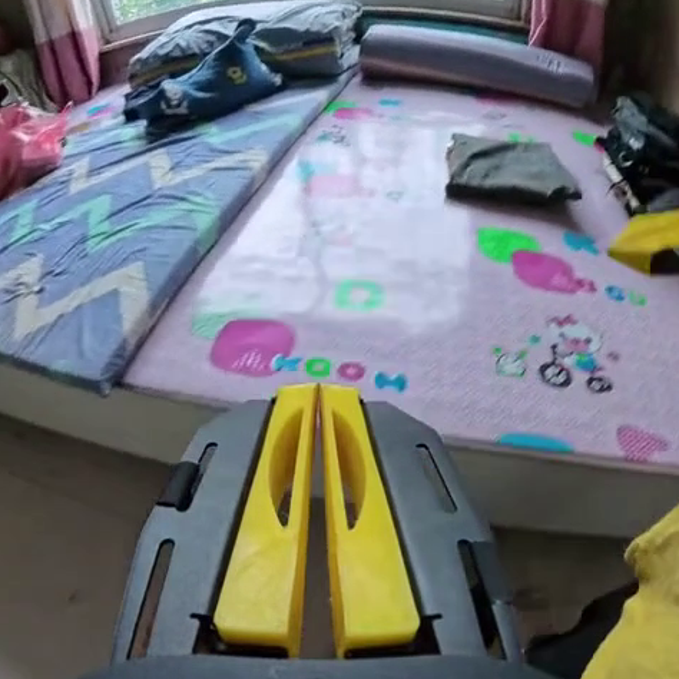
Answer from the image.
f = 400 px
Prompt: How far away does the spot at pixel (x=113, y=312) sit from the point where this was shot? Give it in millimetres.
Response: 821 mm.

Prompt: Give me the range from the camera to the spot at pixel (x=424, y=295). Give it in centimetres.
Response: 87.6 cm.

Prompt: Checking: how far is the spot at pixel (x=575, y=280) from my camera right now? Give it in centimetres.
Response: 90.1 cm.

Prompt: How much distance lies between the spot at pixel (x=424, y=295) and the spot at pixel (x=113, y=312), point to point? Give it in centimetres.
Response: 69.0 cm.

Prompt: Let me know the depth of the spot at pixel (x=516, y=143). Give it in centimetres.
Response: 124.8 cm.

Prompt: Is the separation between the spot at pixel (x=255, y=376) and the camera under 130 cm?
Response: Yes.

